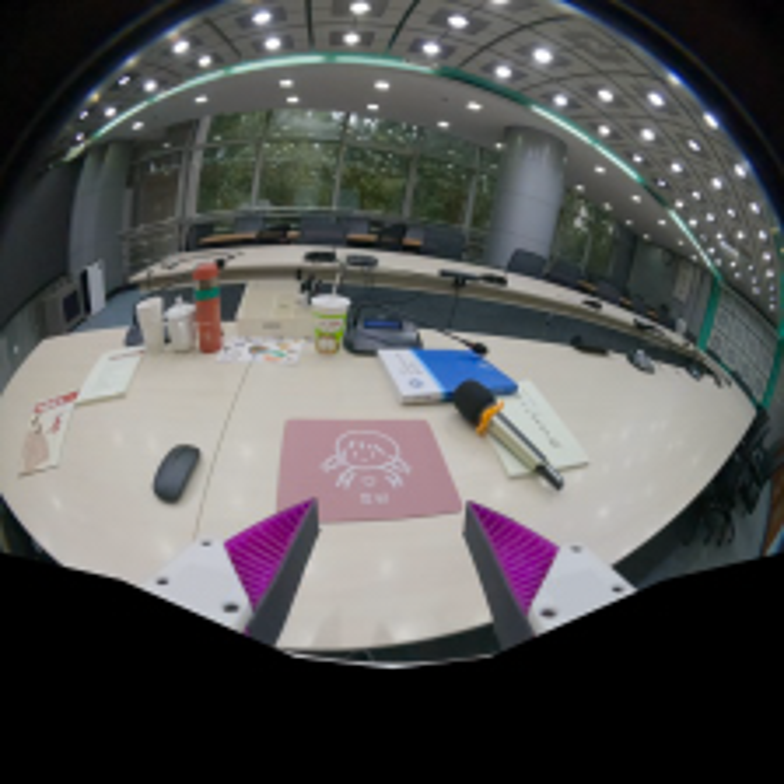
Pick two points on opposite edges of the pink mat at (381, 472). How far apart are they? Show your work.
Physical span ≈ 25.2 cm
Opposite edges: (281, 472), (446, 472)
Span in the image = 446 - 281 = 165 px
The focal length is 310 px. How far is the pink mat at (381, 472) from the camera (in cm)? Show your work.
Distance from the camera = focal length · physical span / span in the image = 310 · 25.2 / 165 = 47.3 cm
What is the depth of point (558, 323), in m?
4.30
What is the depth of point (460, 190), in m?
4.83
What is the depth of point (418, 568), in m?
0.32
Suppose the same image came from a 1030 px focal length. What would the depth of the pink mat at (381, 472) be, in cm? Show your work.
Distance from the camera = focal length · physical span / span in the image = 1030 · 25.2 / 165 = 157.3 cm
